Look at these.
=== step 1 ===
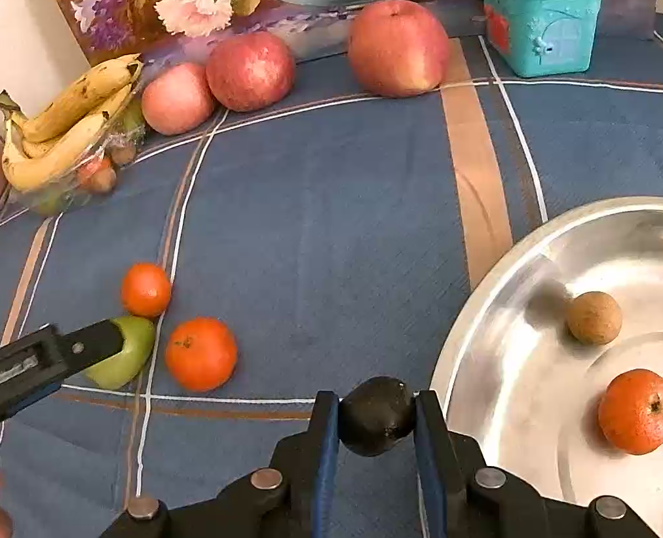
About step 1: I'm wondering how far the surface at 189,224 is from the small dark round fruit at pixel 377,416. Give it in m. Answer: approximately 0.219 m
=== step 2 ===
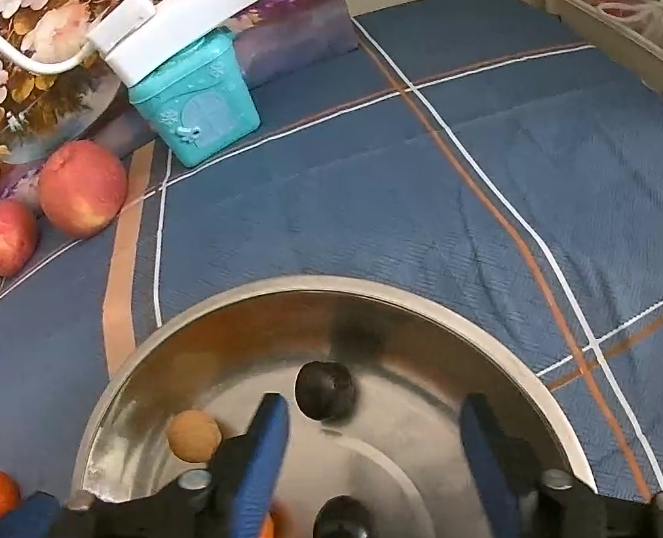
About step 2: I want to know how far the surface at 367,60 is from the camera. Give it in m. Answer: approximately 0.313 m
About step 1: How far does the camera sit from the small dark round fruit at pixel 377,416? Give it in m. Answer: approximately 0.106 m
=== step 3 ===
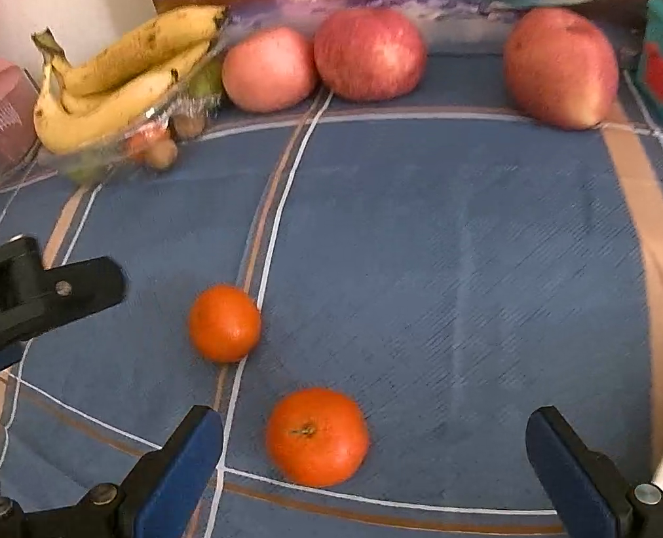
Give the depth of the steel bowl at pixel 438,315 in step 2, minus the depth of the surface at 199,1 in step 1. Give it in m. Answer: -0.158 m
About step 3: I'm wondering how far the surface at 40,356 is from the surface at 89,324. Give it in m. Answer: approximately 0.058 m
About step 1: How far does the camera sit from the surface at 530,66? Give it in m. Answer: approximately 0.250 m
